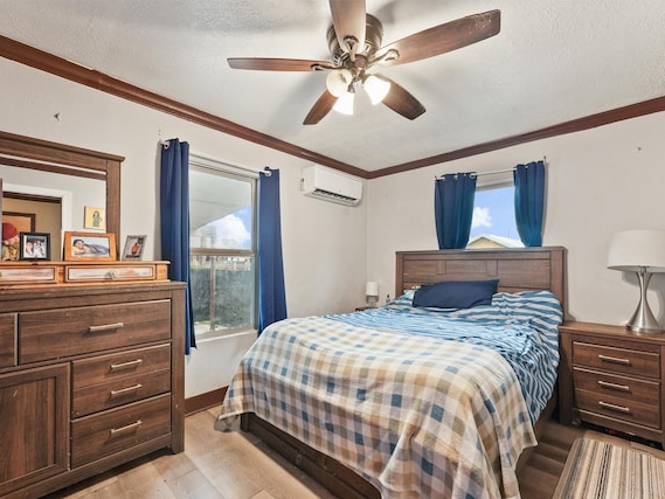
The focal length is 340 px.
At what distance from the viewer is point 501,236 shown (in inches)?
138

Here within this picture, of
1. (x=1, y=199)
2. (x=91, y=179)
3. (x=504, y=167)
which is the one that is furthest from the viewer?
(x=504, y=167)

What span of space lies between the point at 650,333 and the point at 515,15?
228cm

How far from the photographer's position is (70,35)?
1771mm

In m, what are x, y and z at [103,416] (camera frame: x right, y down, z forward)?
(-1.21, 0.88, 1.72)

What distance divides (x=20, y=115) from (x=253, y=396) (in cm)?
222

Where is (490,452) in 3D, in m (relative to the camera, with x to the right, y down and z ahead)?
(0.63, 0.82, 1.39)

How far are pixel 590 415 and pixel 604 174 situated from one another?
6.19ft

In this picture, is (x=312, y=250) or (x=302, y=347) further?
(x=312, y=250)

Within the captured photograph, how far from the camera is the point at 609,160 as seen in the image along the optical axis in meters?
2.88

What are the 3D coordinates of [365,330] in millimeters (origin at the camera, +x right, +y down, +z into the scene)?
(211, 532, 2240)

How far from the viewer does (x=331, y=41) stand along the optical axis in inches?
68.9

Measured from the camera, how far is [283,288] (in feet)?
10.6

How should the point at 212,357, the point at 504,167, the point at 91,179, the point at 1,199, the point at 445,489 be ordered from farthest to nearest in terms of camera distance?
1. the point at 504,167
2. the point at 212,357
3. the point at 91,179
4. the point at 1,199
5. the point at 445,489

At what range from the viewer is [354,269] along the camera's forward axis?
4.28 meters

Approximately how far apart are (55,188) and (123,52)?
3.02 feet

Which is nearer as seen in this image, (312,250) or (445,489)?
(445,489)

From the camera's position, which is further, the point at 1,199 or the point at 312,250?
the point at 312,250

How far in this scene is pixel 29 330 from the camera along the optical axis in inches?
58.9

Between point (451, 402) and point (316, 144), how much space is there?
2.75 m

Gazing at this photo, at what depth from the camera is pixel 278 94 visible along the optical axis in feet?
7.96

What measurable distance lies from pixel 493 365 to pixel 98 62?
2821 mm

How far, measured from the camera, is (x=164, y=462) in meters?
1.96
